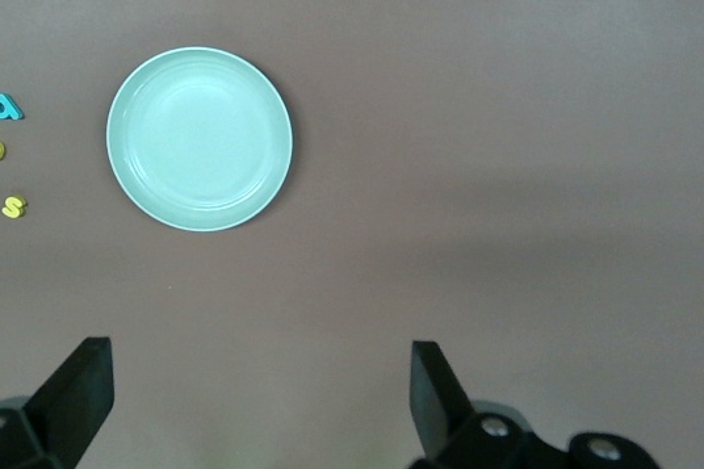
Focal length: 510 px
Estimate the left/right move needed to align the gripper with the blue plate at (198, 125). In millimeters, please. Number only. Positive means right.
-97

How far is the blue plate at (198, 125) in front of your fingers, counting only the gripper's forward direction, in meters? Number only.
0.406

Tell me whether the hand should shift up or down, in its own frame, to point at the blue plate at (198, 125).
up

